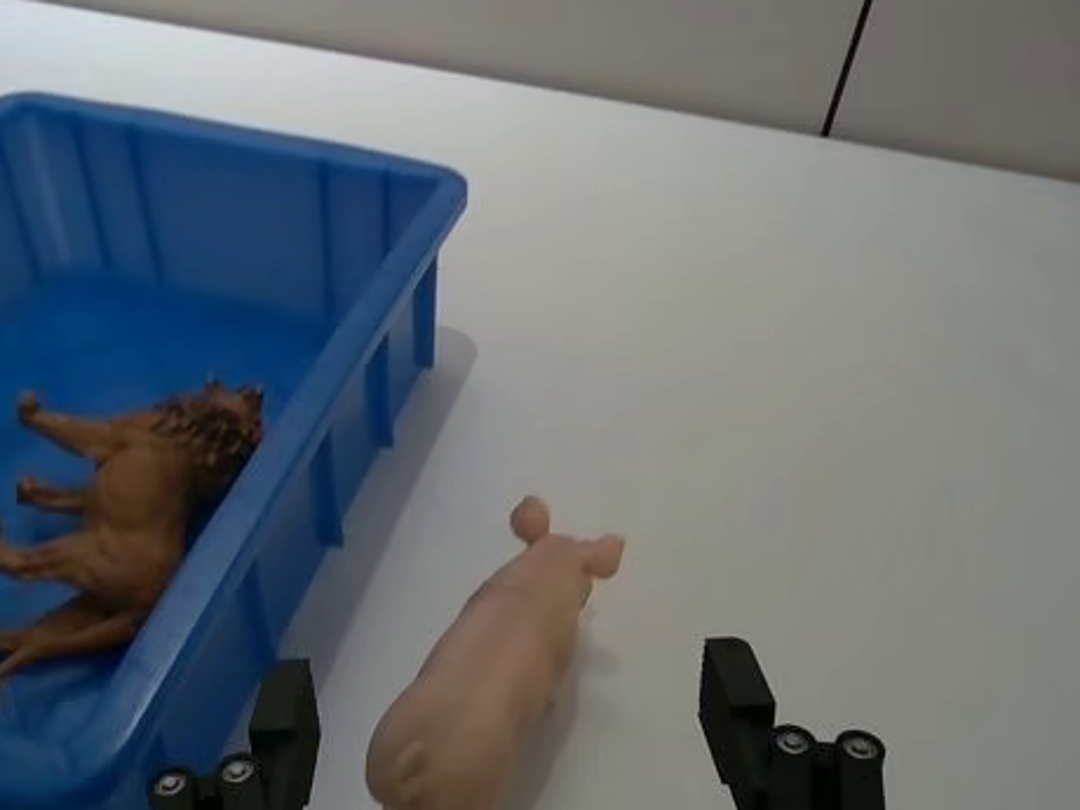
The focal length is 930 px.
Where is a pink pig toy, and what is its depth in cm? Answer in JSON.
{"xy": [489, 663], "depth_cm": 20.3}
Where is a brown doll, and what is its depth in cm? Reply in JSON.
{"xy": [109, 524], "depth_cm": 25.0}
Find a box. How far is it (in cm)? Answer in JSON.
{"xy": [219, 139], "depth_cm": 32.8}
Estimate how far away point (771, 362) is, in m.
0.373
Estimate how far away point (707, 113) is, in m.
0.560
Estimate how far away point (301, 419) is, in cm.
22.3
